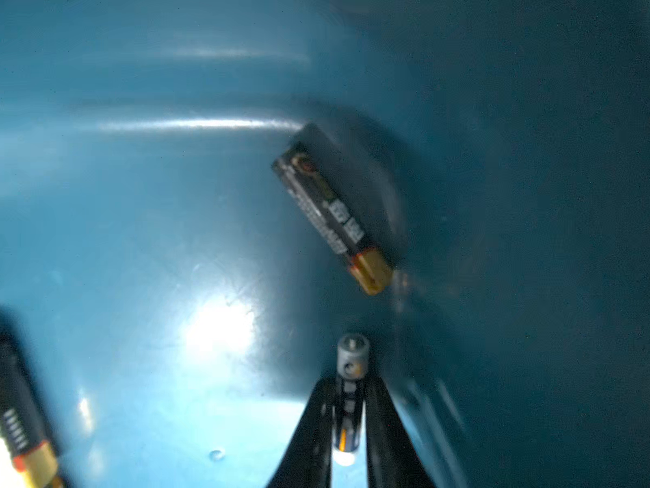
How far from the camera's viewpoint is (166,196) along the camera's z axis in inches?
2.88

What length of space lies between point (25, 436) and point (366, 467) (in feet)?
0.355

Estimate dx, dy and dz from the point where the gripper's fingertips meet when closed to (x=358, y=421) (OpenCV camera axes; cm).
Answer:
(0.6, 0.4, -0.7)

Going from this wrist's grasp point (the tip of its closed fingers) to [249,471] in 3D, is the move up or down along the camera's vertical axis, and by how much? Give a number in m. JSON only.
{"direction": "down", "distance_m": 0.027}

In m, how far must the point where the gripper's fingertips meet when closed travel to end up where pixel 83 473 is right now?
0.090

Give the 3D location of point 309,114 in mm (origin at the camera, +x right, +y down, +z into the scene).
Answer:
(-4, -31, 71)

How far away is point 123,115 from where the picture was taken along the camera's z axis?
68 millimetres

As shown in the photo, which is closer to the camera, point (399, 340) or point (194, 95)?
point (194, 95)

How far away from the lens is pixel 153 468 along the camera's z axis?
9.8 cm

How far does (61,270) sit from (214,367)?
0.049 m

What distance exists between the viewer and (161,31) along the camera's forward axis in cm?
6.3

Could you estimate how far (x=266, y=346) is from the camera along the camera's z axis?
0.088 meters

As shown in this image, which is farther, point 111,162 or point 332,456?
point 332,456

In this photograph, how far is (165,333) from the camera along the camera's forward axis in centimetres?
8.5

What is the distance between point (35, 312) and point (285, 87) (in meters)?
0.093

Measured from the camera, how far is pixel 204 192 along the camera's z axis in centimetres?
7.4

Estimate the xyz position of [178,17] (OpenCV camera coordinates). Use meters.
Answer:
(-0.033, -0.048, 0.062)

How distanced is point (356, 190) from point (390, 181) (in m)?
0.010

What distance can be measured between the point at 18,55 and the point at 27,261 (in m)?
0.047

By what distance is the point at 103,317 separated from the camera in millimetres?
83

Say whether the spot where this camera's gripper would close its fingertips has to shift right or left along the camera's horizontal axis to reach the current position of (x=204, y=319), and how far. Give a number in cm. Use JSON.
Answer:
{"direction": "left", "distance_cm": 4.1}

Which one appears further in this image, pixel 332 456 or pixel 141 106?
pixel 332 456

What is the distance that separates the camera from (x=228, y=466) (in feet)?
0.329

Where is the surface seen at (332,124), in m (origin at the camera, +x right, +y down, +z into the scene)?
(0.002, -0.030, 0.072)
